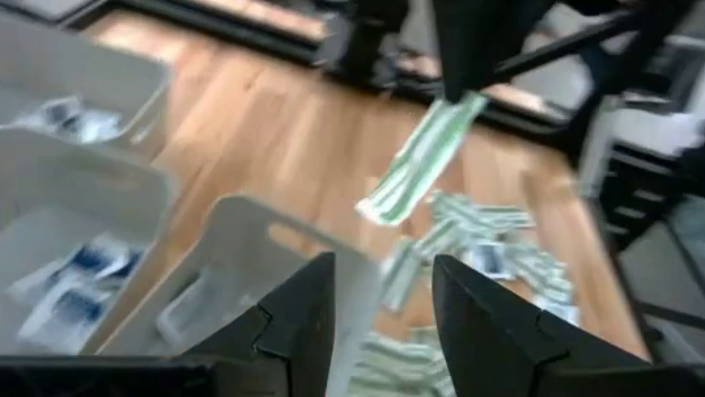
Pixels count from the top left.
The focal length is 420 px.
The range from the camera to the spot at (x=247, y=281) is 359 mm.
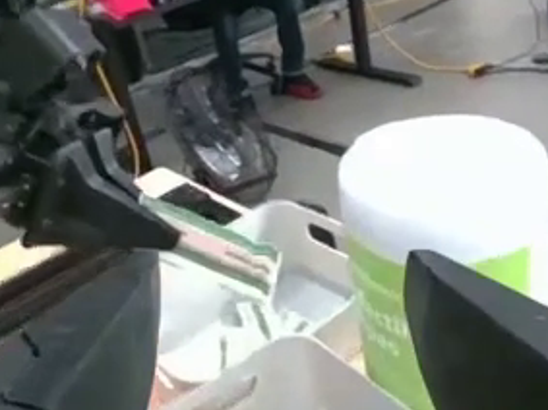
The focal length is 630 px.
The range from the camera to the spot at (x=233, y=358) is 512 mm.
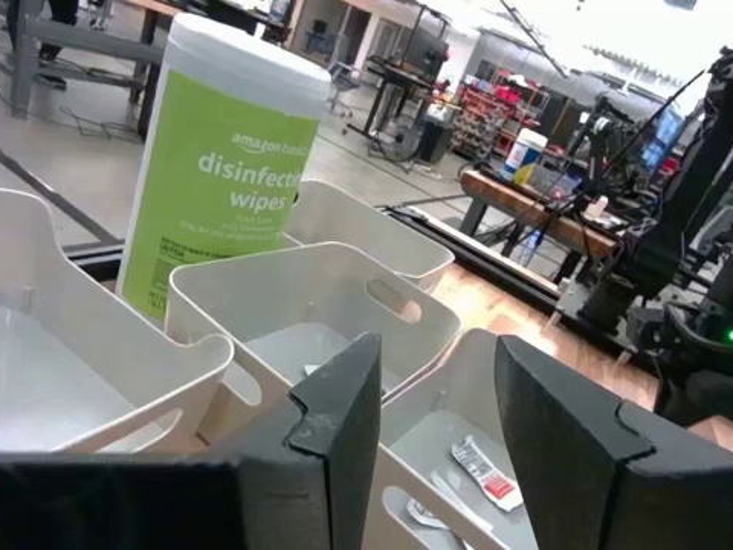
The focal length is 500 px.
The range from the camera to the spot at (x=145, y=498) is 36 mm.
